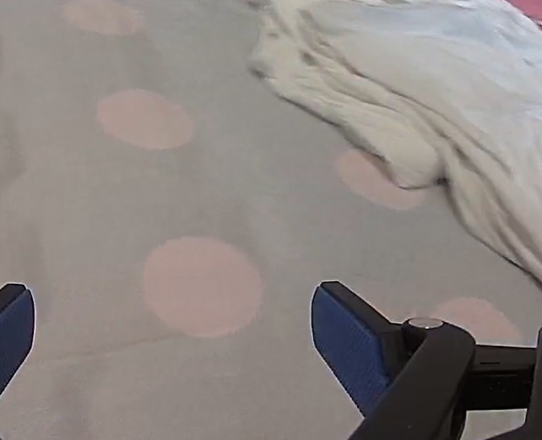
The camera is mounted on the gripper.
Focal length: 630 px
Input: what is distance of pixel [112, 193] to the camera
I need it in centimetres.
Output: About 36.9 cm.
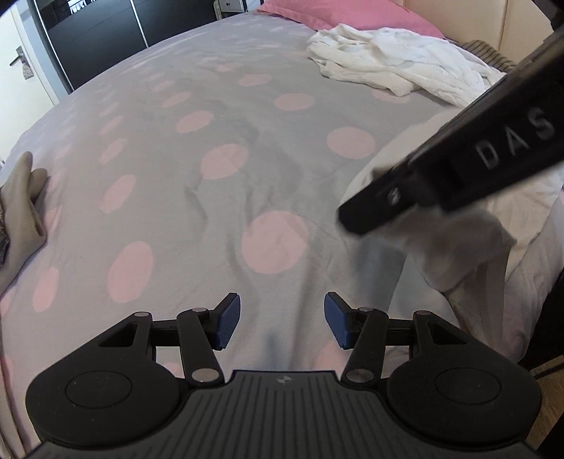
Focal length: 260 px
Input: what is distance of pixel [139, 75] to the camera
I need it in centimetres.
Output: About 67.0 cm.
